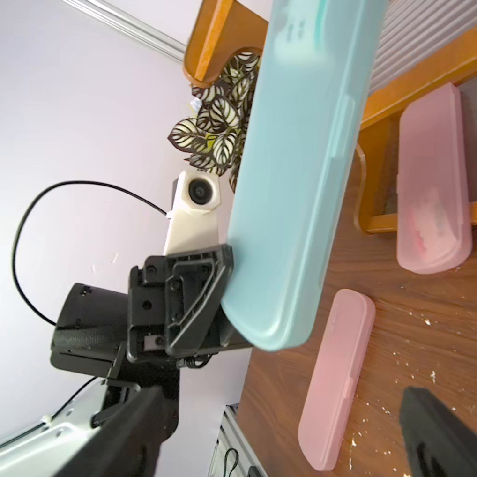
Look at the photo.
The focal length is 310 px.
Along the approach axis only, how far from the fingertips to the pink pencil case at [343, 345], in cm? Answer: 24.9 cm
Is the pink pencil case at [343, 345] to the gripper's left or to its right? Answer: right
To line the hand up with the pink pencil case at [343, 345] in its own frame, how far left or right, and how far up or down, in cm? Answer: 10.2 cm right, then 23.1 cm down
